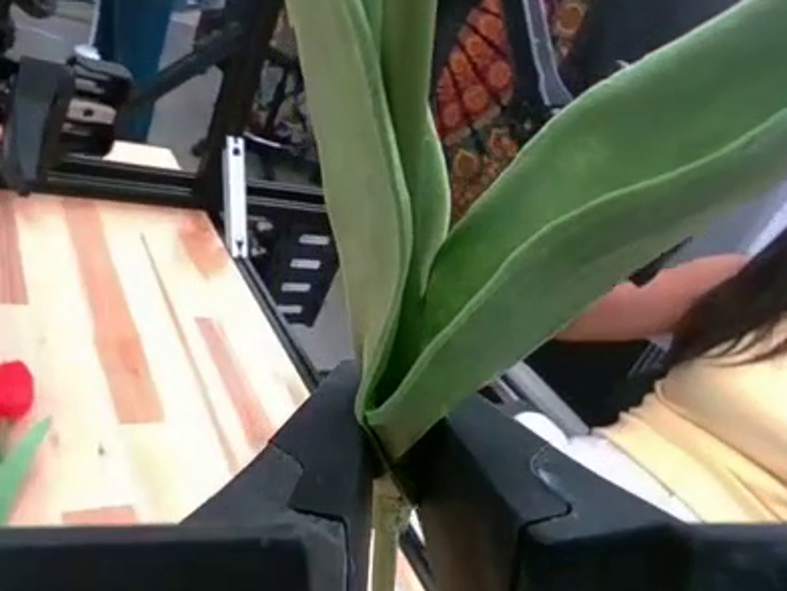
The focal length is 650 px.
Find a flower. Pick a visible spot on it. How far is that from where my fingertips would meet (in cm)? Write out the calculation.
Where the fingertips would meet: at (391, 396), depth ~ 11.0 cm
Flower: at (7, 399), depth ~ 44.8 cm
Forward = object depth - fingertip depth = 44.8 - 11.0 = 33.8 cm
Right of the fingertips ~ -23.5 cm
Down from the fingertips ~ 6.2 cm
Total distance = sqrt(forward**2 + right**2 + down**2) = sqrt(33.8**2 + (-23.5)**2 + 6.2**2) = 41.6 cm
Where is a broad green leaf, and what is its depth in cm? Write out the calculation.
Position in the image: (687, 135)
Opposite edges: (604, 83), (703, 222)
Apparent size = sqrt((703 - 604)**2 + (222 - 83)**2) = 171 px
Physical size ~ 2.2 cm
Distance from the camera = focal length * physical size / apparent size = 650 * 2.2 / 171 = 8.4 cm
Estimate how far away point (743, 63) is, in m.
0.073
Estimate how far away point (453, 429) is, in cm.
7.9
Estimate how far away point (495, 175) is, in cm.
253.7
